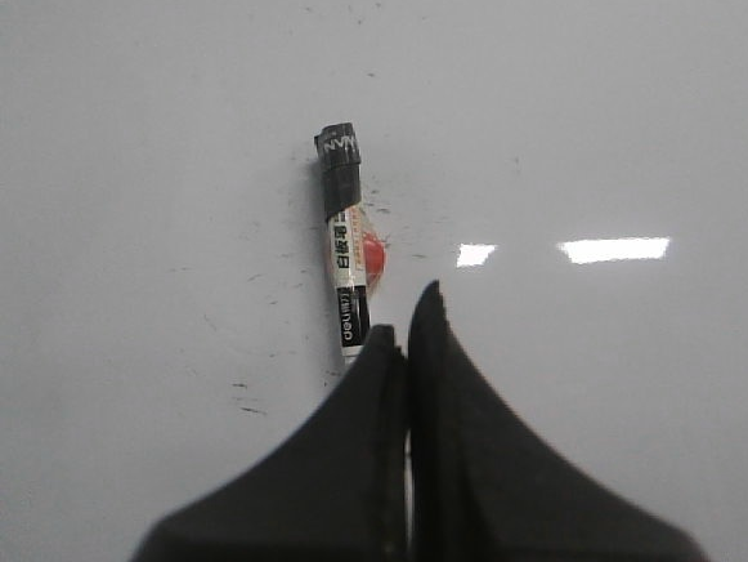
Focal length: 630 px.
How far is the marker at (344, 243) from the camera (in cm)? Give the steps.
True size ≈ 1.6 cm
Edges: (328, 245), (363, 241)
Apparent size = sqrt((363 - 328)^2 + (245 - 241)^2) = 35 px
Depth = focal length * true size / apparent size = 630 * 1.6 / 35 = 28.8 cm
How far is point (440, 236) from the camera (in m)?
0.328
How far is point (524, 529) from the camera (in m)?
0.060
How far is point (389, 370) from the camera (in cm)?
10.6
